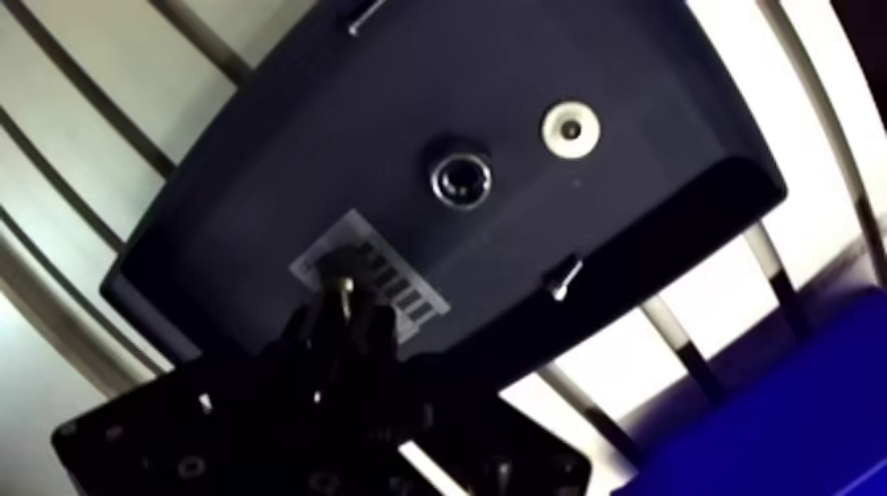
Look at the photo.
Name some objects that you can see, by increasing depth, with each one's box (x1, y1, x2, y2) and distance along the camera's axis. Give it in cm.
- metal washer: [541, 102, 601, 160]; 14.4 cm
- dark plastic tray: [103, 0, 785, 383]; 14.9 cm
- silver metal nut: [430, 153, 492, 211]; 15.3 cm
- silver metal screw: [549, 259, 583, 302]; 16.6 cm

